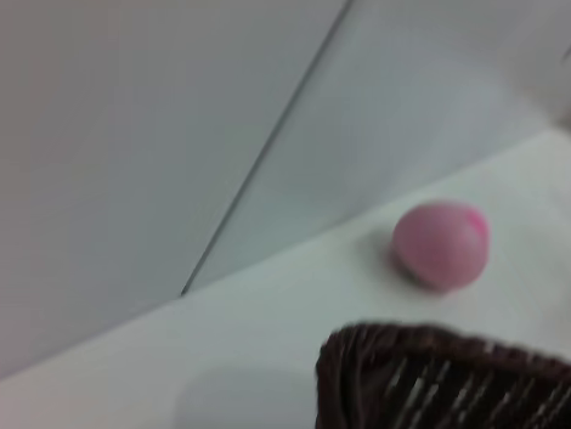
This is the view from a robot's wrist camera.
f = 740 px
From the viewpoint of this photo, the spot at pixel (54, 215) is 26.6 centimetres away.
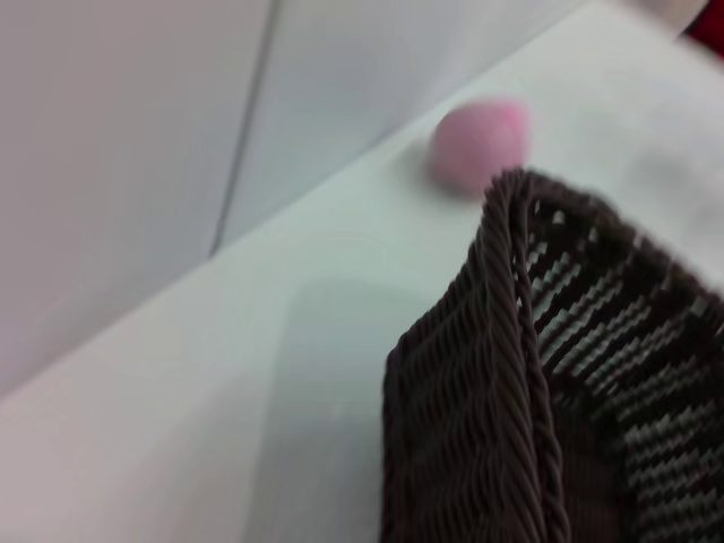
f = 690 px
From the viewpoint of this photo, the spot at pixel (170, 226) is 32.3 centimetres away.
